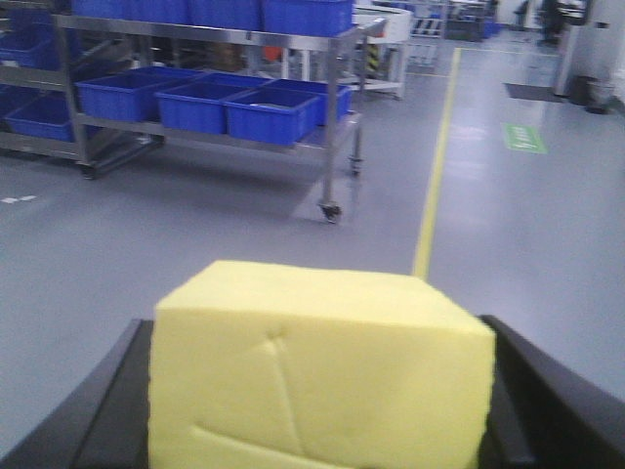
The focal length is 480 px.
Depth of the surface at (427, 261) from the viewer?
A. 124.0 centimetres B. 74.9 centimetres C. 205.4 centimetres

C

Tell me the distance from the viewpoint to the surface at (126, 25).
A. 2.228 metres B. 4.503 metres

A

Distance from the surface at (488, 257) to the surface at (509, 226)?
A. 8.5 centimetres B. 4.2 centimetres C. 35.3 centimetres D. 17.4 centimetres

C

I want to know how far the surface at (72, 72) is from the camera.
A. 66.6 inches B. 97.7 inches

B

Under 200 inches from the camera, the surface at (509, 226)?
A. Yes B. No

A

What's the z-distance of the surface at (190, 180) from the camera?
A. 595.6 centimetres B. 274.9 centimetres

B

